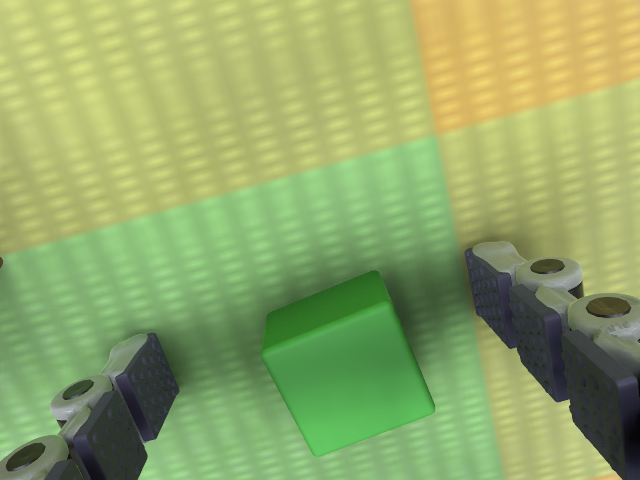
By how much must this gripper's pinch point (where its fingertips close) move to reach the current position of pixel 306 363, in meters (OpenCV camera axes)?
(-0.003, 0.005, -0.015)

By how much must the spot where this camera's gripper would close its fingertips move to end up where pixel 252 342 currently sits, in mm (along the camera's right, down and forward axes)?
(-21, 4, 9)

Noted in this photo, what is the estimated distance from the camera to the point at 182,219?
0.472 feet

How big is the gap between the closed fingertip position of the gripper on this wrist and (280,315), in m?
0.012

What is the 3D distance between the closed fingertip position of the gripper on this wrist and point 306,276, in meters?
0.018

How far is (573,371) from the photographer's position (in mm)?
96

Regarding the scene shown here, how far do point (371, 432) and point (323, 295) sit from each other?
0.041 metres

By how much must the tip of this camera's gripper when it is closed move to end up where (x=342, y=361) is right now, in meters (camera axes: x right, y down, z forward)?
(0.007, 0.004, -0.015)

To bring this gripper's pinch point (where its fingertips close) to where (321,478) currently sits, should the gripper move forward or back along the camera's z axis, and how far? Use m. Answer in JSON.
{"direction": "forward", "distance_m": 0.026}

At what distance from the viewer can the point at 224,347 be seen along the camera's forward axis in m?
0.157

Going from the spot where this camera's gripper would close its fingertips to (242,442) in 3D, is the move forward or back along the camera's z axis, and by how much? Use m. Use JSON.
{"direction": "forward", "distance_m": 0.021}

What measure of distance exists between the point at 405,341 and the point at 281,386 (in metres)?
0.036

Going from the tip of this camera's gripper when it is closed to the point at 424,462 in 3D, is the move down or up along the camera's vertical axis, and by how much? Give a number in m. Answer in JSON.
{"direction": "down", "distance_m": 0.050}

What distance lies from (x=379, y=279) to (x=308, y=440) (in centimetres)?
5.0

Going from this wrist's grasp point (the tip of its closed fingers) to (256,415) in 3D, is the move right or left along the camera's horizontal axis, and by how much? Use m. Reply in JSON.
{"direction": "left", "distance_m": 0.020}

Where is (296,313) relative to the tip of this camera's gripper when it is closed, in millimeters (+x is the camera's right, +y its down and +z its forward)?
(-6, -7, -3)

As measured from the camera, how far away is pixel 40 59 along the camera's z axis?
5.10 inches

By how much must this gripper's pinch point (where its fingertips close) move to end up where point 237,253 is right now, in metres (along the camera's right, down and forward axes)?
(-0.024, -0.024, 0.000)

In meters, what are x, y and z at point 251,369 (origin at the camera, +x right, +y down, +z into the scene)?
(-0.022, 0.042, 0.159)

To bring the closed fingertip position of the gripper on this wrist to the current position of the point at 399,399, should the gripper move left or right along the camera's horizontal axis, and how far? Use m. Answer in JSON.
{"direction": "right", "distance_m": 0.023}
